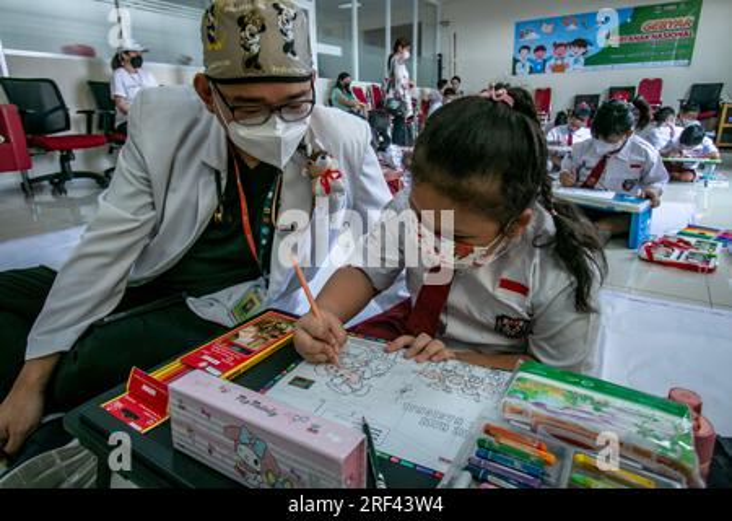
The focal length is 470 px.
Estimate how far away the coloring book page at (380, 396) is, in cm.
59.7
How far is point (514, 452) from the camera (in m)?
0.42
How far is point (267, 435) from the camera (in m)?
0.43
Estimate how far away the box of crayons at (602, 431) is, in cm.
44.2
